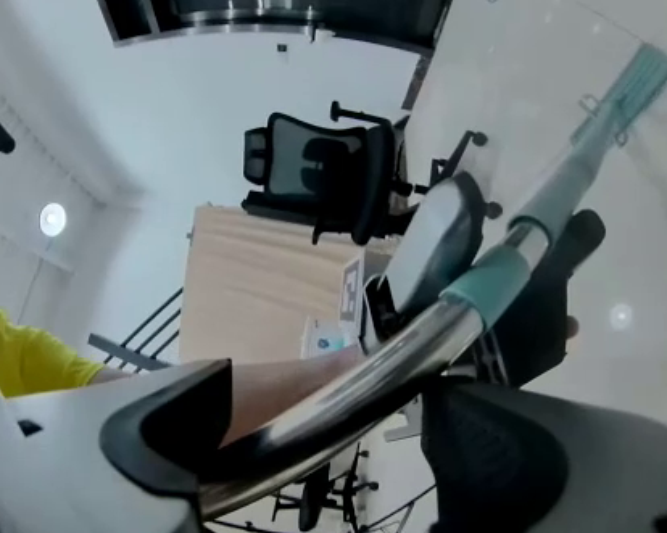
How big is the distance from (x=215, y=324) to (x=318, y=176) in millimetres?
1504

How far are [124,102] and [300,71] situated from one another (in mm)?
2420

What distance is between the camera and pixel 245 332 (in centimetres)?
193.5

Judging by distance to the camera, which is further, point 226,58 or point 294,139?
point 226,58

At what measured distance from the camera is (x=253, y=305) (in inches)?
75.89

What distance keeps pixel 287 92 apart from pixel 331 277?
1.91 meters

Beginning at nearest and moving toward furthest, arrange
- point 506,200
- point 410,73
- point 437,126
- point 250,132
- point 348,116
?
point 506,200 → point 348,116 → point 250,132 → point 437,126 → point 410,73

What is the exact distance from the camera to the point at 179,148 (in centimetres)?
297.0

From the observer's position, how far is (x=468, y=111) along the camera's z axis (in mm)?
1087

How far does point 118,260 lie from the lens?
3726 millimetres

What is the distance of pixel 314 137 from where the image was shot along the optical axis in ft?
3.93

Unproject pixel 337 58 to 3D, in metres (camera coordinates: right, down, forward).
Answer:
(0.050, -1.817, 1.711)

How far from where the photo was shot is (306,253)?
1.91 meters

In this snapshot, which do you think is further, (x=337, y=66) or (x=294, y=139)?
(x=337, y=66)

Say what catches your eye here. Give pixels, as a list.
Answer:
- bare metal handle (348, 384)

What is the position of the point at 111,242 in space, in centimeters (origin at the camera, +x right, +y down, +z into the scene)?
(-437.1, -42.4, 374.6)

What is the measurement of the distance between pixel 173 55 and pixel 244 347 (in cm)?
292.3

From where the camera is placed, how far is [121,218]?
150.25 inches
